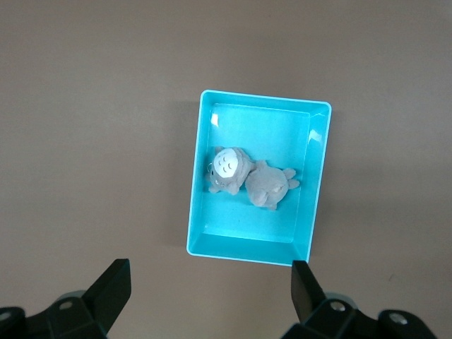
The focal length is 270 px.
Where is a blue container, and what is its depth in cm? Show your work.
Location: (194, 211)
Opposite edges: (248, 261), (266, 96)
Span in pixels = sqrt((266 - 248)**2 + (261 - 96)**2) = 166 px
True span ~ 32.5 cm
Depth = focal length * true span / span in pixels = 270 * 32.5 / 166 = 52.9 cm
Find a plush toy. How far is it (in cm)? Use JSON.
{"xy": [248, 181], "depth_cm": 56.9}
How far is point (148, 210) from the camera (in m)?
0.638
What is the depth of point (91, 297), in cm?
11.6
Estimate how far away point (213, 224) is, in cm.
63.8
